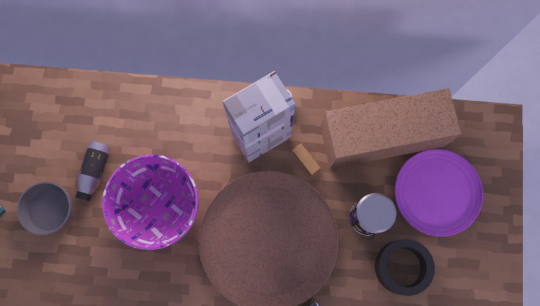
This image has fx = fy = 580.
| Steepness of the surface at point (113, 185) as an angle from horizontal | 83 deg |
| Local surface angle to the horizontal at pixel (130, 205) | 46 deg |
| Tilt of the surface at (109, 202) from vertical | 8 deg |
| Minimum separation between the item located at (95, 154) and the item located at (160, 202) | 0.051 m |
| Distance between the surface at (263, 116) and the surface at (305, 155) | 0.255 m |
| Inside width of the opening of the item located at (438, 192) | 0.175 m |
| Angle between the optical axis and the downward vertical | 11 deg |
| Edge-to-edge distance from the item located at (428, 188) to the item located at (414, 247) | 0.026 m |
